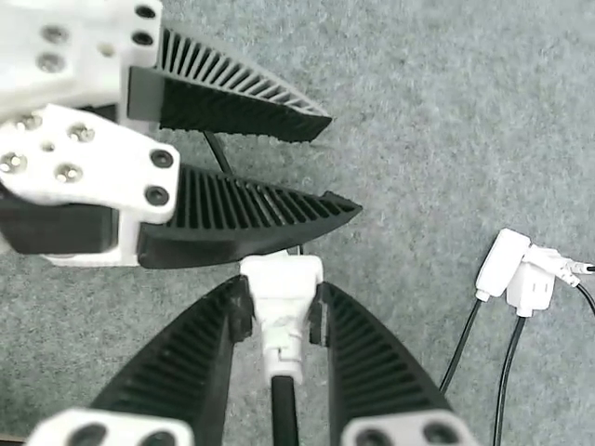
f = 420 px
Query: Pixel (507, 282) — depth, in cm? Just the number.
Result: 30.5
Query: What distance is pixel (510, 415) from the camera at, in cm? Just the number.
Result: 34.7
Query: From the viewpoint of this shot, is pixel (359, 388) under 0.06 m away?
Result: No.
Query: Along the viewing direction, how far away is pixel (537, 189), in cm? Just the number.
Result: 33.6
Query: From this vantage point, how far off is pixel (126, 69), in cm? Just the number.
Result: 11.4
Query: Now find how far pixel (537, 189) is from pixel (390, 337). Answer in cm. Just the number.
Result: 29.1
